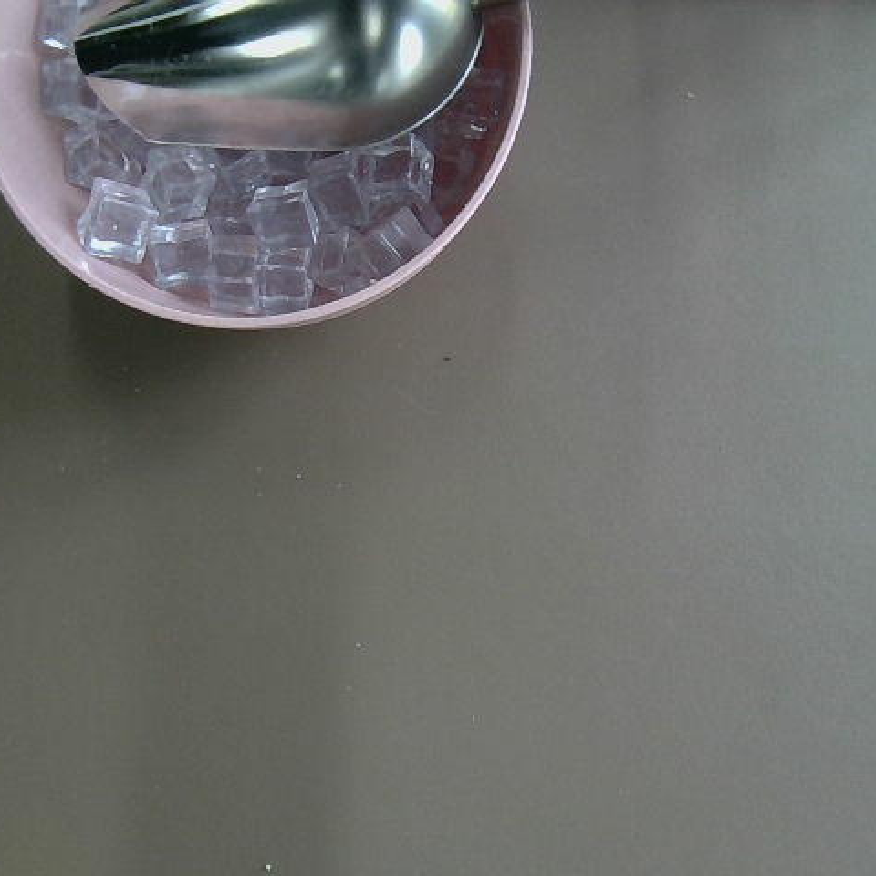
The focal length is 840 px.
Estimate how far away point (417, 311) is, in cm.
37.6
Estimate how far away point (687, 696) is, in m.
0.36
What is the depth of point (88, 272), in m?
0.28
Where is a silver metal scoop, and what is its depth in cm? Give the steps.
Position in the image: (239, 73)
Endpoints: (88, 75), (466, 75)
Apparent size = 466 - 88 = 378 px
Actual size: about 13.6 cm
Depth = focal length * actual size / apparent size = 840 * 13.6 / 378 = 30.2 cm
